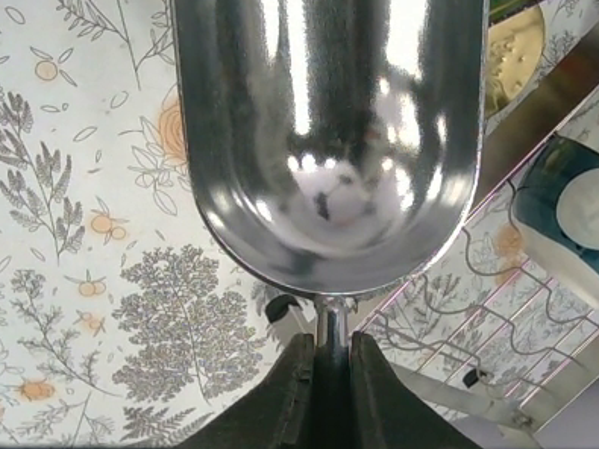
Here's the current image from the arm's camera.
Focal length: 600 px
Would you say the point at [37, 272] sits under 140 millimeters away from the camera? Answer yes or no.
No.
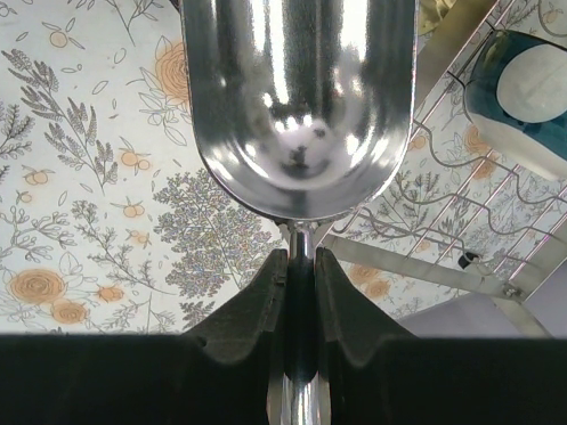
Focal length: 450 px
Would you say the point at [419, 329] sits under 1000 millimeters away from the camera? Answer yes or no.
Yes.
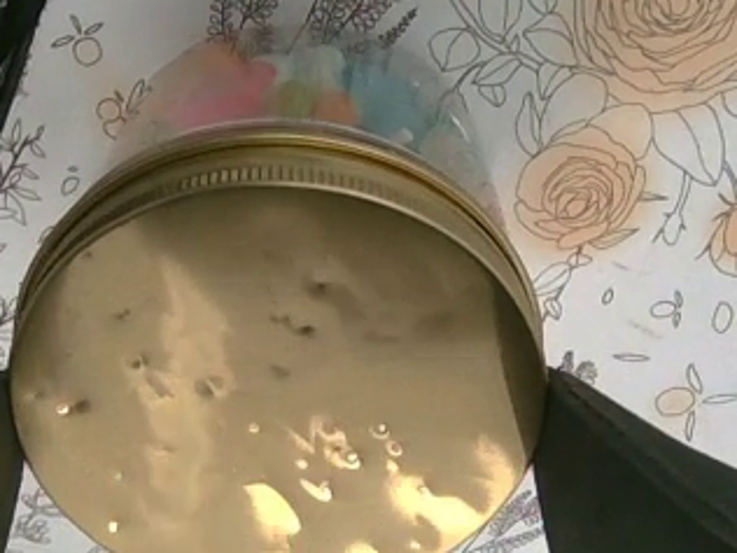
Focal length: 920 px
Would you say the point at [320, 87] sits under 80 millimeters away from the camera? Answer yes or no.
No.
